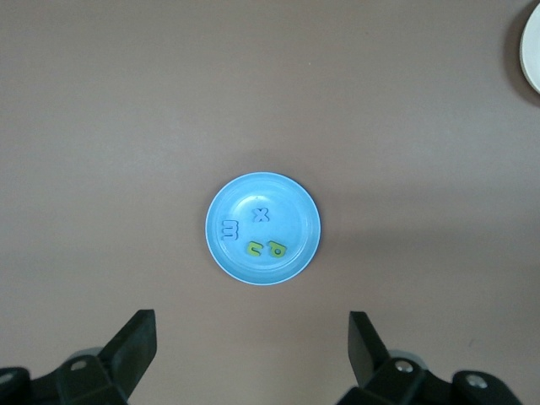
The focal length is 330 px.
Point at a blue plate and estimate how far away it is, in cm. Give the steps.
Position in the image: (291, 210)
Opposite edges: (205, 229), (320, 229)
Apparent size = 320 − 205 = 115 px
True size ≈ 20.0 cm
Distance from the camera = focal length × true size ÷ apparent size = 330 × 20.0 ÷ 115 = 57.4 cm
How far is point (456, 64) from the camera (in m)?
0.56
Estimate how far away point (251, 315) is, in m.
0.61
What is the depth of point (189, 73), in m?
0.56
